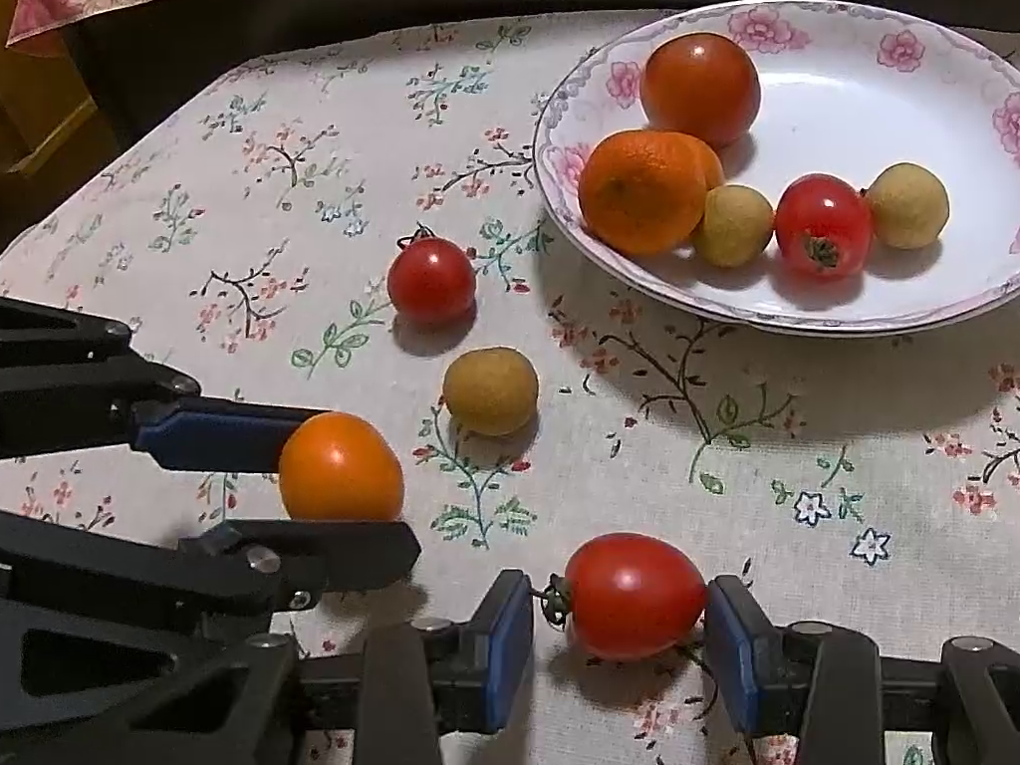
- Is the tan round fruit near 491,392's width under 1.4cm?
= no
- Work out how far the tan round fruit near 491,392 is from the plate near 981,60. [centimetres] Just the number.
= 21.1
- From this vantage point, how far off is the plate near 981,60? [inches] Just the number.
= 9.0
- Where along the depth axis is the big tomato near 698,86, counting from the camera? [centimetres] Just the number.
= 22.5
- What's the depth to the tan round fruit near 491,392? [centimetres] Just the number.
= 19.1
